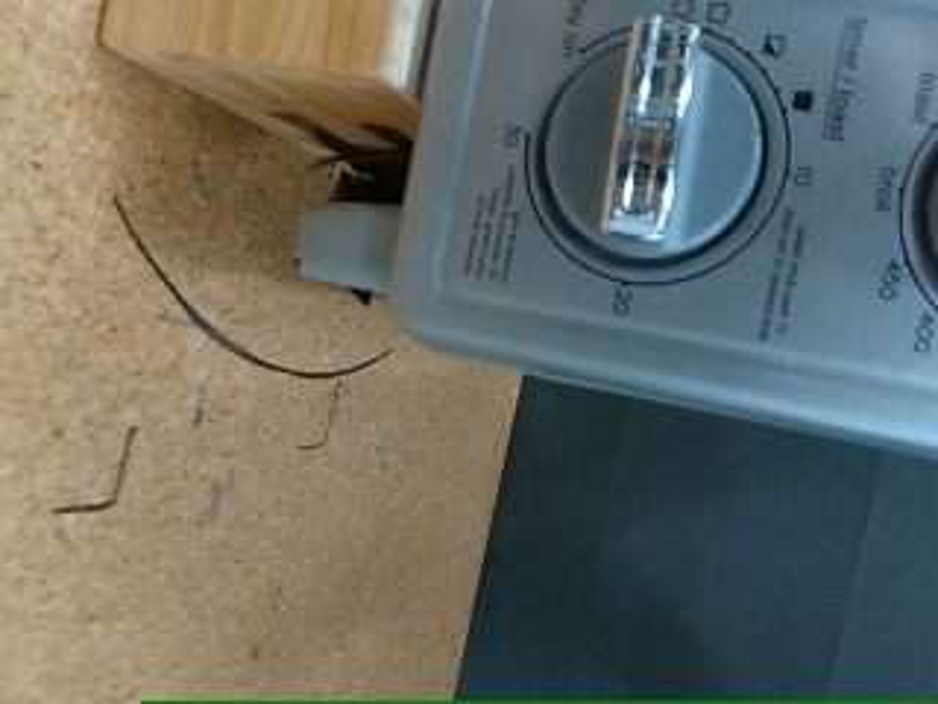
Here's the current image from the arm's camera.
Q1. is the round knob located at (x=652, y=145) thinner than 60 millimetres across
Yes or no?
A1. Yes

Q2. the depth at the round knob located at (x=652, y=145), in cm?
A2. Approx. 13.2 centimetres

